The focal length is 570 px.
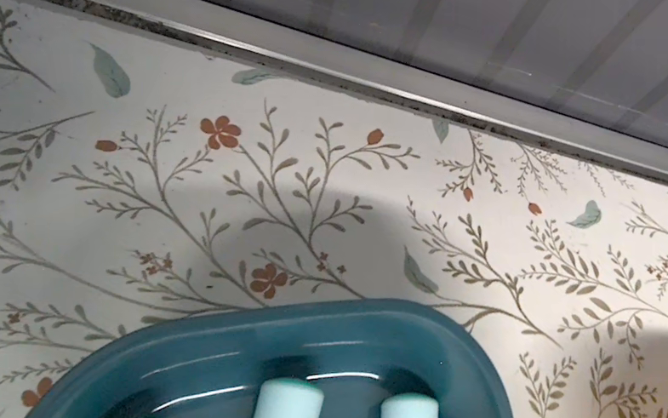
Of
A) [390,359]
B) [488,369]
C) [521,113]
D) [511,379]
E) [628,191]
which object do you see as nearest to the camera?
[488,369]

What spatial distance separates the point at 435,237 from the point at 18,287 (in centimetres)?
18.2

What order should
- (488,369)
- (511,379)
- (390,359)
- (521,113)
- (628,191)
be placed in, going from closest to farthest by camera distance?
(488,369) < (390,359) < (511,379) < (628,191) < (521,113)

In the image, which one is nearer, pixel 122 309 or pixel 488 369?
pixel 488 369

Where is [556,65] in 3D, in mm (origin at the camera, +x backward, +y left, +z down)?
(-343, -143, -87)

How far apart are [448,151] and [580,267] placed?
4.03 inches

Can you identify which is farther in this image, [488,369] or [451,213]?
[451,213]

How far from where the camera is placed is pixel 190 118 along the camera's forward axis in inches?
12.19

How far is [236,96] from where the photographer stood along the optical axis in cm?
31.9

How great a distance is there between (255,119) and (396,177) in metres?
0.079

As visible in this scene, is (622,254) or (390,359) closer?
(390,359)

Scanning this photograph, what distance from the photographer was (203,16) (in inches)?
13.88

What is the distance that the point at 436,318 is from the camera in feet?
0.753

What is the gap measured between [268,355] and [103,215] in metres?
0.099

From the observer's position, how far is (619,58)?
323 mm

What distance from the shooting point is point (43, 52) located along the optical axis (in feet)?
1.012

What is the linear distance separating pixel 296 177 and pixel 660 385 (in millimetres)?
232

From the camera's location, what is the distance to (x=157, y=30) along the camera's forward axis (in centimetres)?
35.0

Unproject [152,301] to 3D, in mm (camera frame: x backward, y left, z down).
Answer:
(-280, 73, 36)

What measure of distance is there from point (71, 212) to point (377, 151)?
14.2 cm

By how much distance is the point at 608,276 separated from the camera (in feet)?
1.055

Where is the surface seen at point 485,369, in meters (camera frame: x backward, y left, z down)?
(-0.227, -0.061, 0.060)

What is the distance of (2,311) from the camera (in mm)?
270
